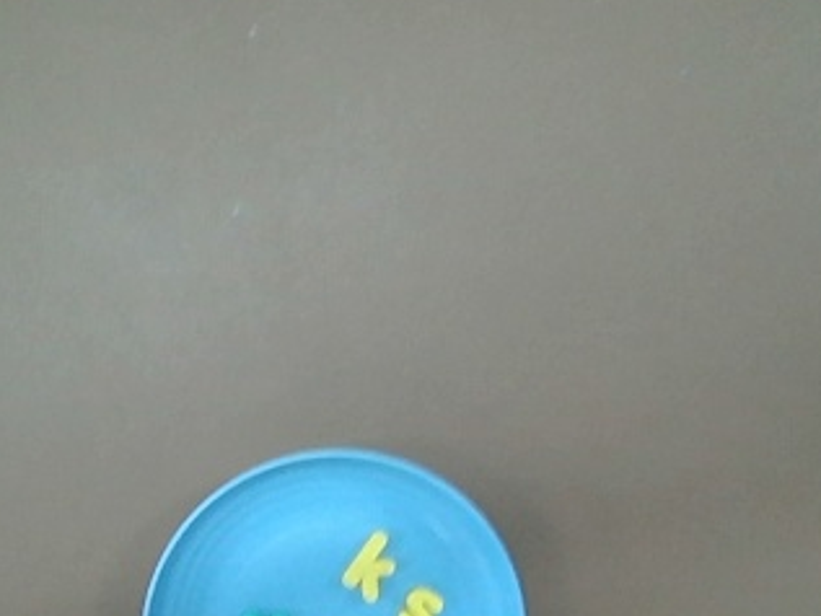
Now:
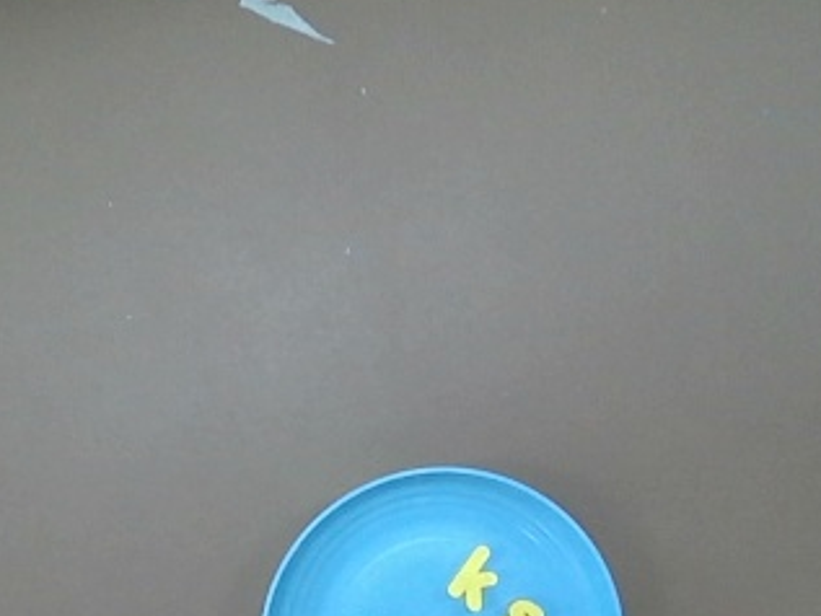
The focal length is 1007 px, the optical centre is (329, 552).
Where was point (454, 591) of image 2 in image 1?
[349, 580]
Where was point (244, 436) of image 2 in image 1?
[124, 413]
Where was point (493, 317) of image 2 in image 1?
[393, 287]
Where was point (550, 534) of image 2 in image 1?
[450, 521]
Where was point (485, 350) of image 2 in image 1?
[385, 323]
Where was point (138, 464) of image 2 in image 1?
[8, 443]
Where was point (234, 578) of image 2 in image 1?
[115, 566]
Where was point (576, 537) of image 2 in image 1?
[477, 525]
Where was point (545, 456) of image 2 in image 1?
[446, 438]
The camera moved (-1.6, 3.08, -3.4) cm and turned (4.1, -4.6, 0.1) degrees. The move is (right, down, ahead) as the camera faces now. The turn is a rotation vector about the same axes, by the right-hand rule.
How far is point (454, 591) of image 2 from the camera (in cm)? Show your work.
Same point in image 1: (349, 580)
Lens distortion: small
Corrected for the turn = (349, 580) rotated by (-4.1, 4.6, -0.1) degrees = (431, 653)
Shift in y = 653 - 591 = 62 px
Pixels from centre = 653 - 552 = 101 px
Depth = (focal length · move down - pixels from centre · move ahead) / shift = (1007 · 3.08 - 101 · (-3.4)) / 62 = (3101.56 - (-343.4)) / 62 = 3444.96 / 62 = 55.6 cm
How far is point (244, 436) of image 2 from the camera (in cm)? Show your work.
Same point in image 1: (124, 413)
Lens distortion: small
Corrected for the turn = (124, 413) rotated by (-4.1, 4.6, -0.1) degrees = (208, 487)
Shift in y = 487 - 436 = 51 px
Pixels from centre = 487 - 552 = -65 px
Depth = (focal length · move down - pixels from centre · move ahead) / shift = (1007 · 3.08 - (-65) · (-3.4)) / 51 = (3101.56 - 221) / 51 = 2880.56 / 51 = 56.5 cm
